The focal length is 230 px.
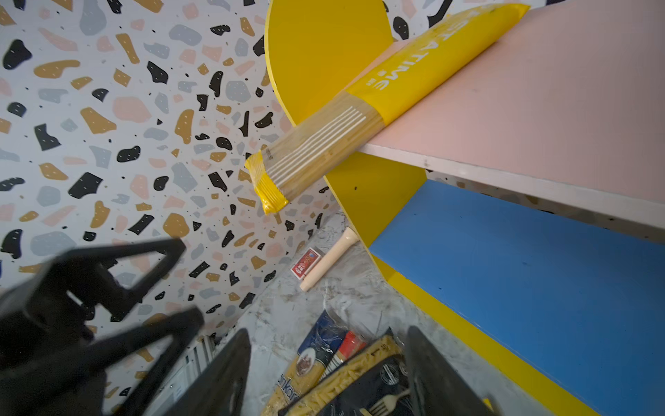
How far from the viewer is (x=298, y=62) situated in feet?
0.924

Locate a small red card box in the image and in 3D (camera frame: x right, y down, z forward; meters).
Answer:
(305, 262), at (-0.064, 0.158, 0.696)

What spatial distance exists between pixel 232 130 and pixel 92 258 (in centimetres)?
50.3

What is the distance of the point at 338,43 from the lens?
0.302 meters

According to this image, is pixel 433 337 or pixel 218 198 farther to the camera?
pixel 218 198

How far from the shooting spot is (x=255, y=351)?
0.608 meters

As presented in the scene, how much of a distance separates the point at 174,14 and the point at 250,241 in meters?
0.547

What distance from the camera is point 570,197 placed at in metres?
0.108

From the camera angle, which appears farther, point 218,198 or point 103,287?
point 218,198

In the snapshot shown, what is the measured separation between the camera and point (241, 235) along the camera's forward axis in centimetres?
71.2

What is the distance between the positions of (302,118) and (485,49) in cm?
20.3

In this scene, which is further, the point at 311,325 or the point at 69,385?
the point at 311,325

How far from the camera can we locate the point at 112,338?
116mm

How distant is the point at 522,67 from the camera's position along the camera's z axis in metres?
0.173

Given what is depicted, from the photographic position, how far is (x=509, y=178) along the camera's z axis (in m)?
0.126

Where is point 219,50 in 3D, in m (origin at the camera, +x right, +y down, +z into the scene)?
(-0.257, -0.348, 0.556)

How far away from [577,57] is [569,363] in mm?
281

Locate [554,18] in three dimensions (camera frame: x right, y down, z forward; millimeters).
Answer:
(188, -146, 193)
